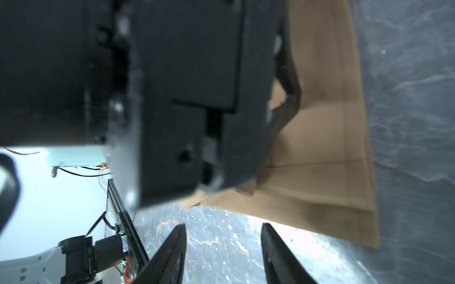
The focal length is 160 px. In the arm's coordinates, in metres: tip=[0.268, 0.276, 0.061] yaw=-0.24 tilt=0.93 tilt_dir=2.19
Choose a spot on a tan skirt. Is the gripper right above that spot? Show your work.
Tan skirt: pixel (320, 147)
Where the gripper would land: (269, 212)
Error right in the picture ≈ 0.040 m
Error up in the picture ≈ 0.048 m
Picture right, in the arm's axes = (cos(yaw), sin(yaw)) = (cos(-0.24), sin(-0.24)) = (0.971, -0.238)
Picture up, in the arm's axes = (-sin(yaw), cos(yaw)) = (0.238, 0.971)
Move = error right · picture right + error up · picture up = 0.040 · (0.971, -0.238) + 0.048 · (0.238, 0.971) = (0.050, 0.037) m
New position = tip + move = (0.268, 0.276) + (0.050, 0.037) = (0.318, 0.313) m
Length of the move = √(0.050² + 0.037²) = 0.062 m
Lined up (within 0.02 m)? 0.062 ≥ 0.02, so no
